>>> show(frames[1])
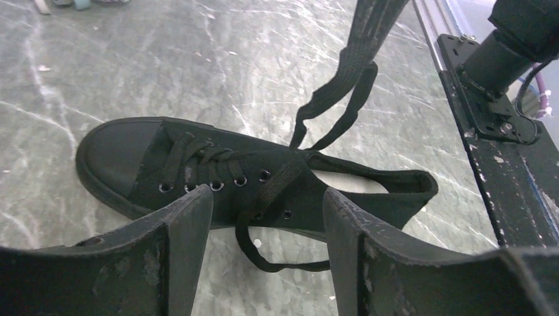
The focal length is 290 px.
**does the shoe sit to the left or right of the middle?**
Left.

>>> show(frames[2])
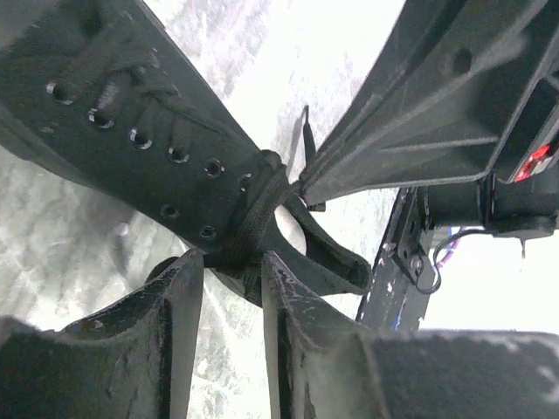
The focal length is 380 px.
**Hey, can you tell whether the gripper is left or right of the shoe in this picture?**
Right.

